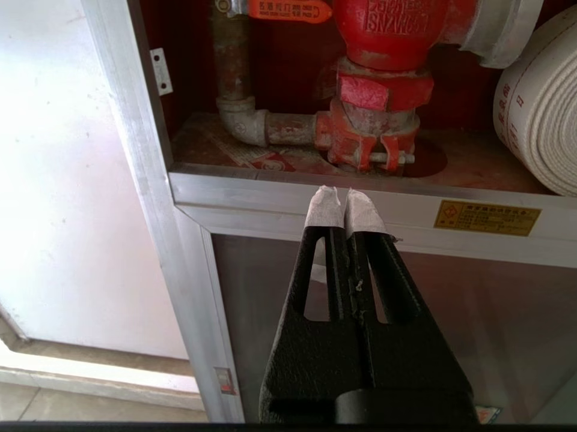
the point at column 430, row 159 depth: 434 mm
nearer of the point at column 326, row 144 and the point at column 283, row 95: the point at column 326, row 144
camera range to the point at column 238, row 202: 405 mm
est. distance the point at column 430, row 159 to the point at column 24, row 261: 895 mm
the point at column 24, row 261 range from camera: 898 mm
